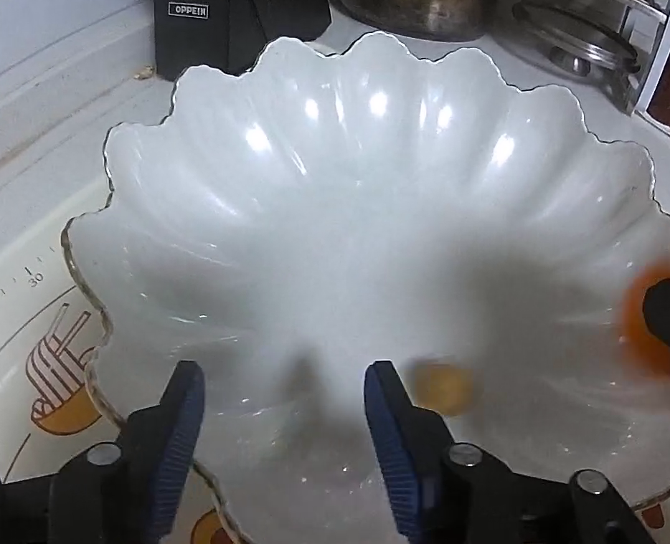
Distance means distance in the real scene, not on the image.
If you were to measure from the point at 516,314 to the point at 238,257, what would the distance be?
14.1 cm

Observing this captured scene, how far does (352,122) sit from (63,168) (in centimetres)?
20.1

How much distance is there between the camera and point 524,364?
7.47 inches

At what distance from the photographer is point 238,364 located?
0.174 metres

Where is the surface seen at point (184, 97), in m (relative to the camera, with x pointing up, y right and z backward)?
(0.090, -0.076, -0.205)

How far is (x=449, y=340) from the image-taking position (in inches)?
7.73

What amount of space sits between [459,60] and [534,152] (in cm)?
7.4

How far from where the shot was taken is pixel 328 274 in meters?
0.214

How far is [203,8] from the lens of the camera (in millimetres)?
276

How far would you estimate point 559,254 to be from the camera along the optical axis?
22.8 cm

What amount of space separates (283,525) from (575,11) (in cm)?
65.4

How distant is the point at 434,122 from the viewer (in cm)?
26.2

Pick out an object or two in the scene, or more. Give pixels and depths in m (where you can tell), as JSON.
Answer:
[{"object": "orange", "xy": [641, 329]}, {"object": "white scalloped bowl", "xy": [361, 175], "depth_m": 0.256}, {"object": "small brown round fruit", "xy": [444, 386], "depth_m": 0.181}]

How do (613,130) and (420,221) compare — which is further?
(613,130)

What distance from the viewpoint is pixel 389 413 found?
9.5cm

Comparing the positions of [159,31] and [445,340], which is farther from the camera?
[159,31]

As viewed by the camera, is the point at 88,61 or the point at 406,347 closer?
the point at 406,347

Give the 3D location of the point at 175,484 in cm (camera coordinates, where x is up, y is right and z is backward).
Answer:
(-4.4, -3.1, -7.8)
